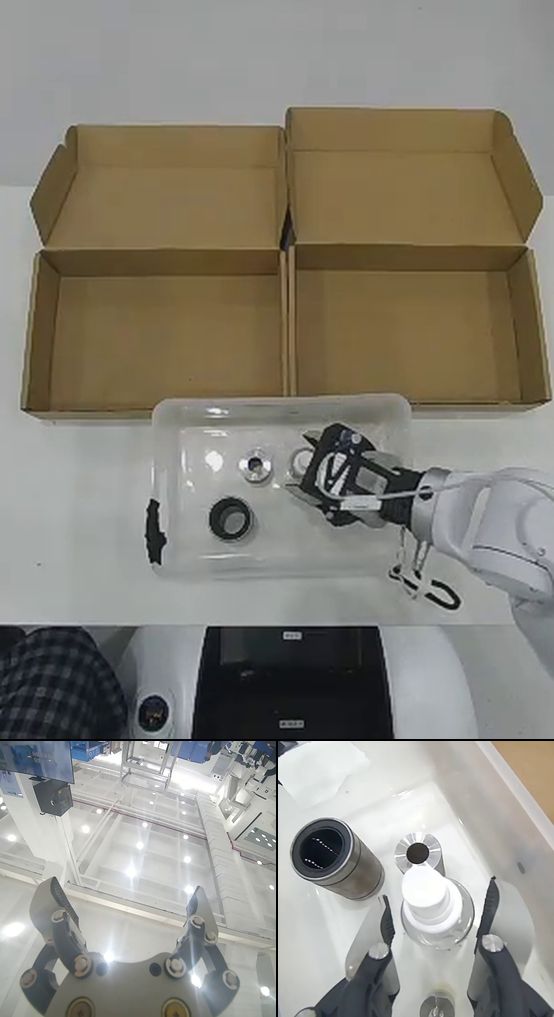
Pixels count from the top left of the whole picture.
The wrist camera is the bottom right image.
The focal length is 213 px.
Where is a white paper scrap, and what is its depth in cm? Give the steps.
Position in the image: (316, 769)
Edges: (303, 744), (338, 788)
Span in the image = sqrt((338 - 303)**2 + (788 - 744)**2) = 56 px
Actual span ~ 4.5 cm
Distance from the camera = focal length * actual span / span in the image = 213 * 4.5 / 56 = 17.1 cm
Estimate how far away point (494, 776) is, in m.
0.131
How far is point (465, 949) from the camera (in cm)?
19.5
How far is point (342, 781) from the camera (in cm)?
19.6
